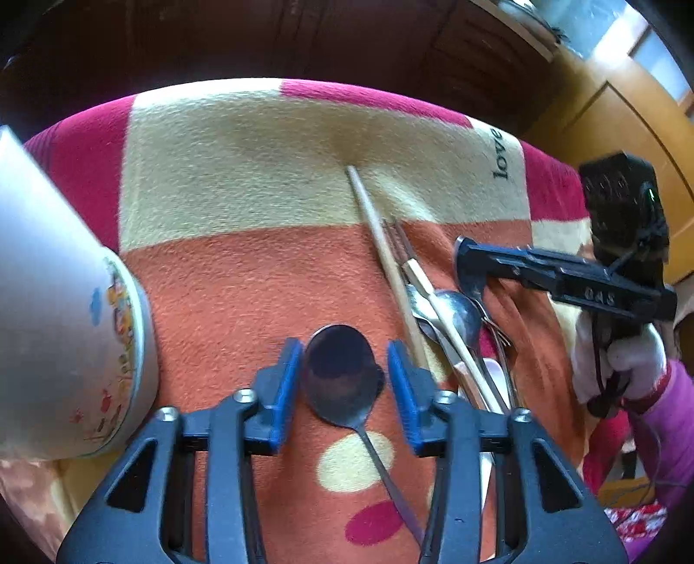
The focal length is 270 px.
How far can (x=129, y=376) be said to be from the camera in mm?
74

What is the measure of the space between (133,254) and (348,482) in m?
0.164

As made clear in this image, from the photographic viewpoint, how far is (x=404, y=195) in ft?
0.556

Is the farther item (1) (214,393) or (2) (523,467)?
(1) (214,393)

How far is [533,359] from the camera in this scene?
16.9cm

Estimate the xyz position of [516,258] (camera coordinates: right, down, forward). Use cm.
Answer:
(11.2, -1.7, 14.8)

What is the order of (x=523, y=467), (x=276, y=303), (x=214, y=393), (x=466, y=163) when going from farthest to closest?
(x=466, y=163), (x=276, y=303), (x=214, y=393), (x=523, y=467)

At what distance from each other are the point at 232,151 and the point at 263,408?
131mm

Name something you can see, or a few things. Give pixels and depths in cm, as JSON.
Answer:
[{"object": "cloth", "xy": [243, 165], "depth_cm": 13.3}, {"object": "chopstick", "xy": [373, 217], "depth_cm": 15.6}, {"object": "dark spoon", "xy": [343, 382], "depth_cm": 12.0}]

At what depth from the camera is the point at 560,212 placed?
0.827 feet

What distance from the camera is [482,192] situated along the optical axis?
0.196m

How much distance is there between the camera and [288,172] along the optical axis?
144 mm

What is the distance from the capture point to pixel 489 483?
0.384 ft

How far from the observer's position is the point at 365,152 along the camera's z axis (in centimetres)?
15.8

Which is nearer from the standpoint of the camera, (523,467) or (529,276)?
(523,467)

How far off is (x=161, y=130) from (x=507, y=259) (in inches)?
8.90

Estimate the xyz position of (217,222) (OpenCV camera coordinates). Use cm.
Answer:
(-6.8, -3.4, 13.2)

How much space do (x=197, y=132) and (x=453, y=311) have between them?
18.4 cm
